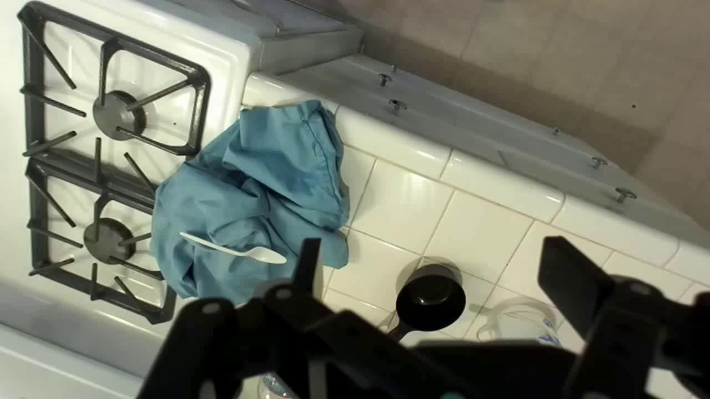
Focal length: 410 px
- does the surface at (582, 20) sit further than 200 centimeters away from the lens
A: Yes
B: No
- B: No
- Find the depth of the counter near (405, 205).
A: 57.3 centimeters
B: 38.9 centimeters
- A: 57.3 centimeters
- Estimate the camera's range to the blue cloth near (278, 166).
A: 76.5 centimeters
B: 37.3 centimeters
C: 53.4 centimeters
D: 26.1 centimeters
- C: 53.4 centimeters
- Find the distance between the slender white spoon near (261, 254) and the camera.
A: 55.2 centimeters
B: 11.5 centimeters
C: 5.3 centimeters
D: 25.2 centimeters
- A: 55.2 centimeters
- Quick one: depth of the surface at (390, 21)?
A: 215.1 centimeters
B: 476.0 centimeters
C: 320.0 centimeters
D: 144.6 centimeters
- D: 144.6 centimeters
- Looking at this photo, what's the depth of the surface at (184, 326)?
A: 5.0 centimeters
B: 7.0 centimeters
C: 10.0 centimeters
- C: 10.0 centimeters
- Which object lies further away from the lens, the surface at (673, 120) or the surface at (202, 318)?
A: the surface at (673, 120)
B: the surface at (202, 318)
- A: the surface at (673, 120)
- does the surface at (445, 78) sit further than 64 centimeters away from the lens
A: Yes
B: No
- A: Yes
